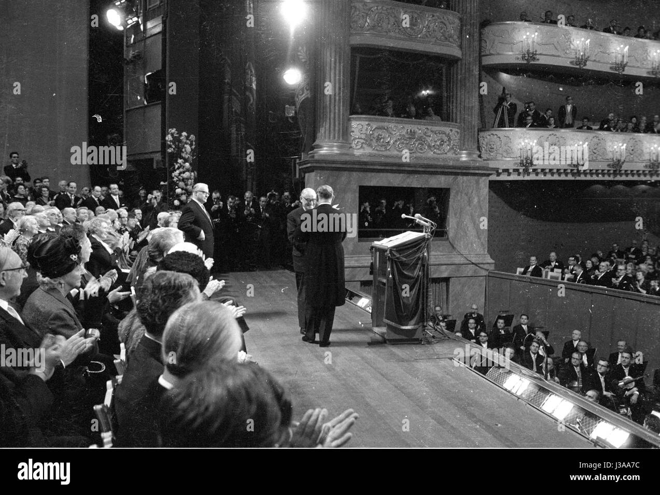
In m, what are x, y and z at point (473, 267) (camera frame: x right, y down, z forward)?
(3.28, 0.46, 12.32)

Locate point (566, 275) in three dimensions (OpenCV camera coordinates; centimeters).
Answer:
(546, 65, 1240)

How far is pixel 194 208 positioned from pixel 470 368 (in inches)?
135

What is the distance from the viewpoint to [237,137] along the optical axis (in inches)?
521

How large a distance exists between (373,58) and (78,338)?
1198 centimetres

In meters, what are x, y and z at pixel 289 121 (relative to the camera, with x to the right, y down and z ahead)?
(-1.11, -3.43, 14.54)

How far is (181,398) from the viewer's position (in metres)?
1.79

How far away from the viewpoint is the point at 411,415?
398 centimetres

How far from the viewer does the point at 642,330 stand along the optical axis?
946 cm

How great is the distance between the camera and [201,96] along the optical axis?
12899 mm

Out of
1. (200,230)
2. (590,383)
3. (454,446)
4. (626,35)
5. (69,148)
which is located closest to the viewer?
(454,446)

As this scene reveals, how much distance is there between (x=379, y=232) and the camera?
11.9 meters

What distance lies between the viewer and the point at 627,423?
364 centimetres

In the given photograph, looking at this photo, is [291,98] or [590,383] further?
[291,98]

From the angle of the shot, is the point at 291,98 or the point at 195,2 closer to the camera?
the point at 195,2

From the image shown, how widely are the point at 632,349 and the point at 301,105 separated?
7983 millimetres

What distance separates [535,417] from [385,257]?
2.58 m

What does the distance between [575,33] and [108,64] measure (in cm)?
1136

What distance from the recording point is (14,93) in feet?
34.6

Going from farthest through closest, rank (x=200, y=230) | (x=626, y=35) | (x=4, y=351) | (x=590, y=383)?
(x=626, y=35), (x=590, y=383), (x=200, y=230), (x=4, y=351)

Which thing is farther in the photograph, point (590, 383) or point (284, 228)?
point (284, 228)

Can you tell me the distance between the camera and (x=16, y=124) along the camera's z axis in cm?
1045

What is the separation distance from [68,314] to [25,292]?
67cm
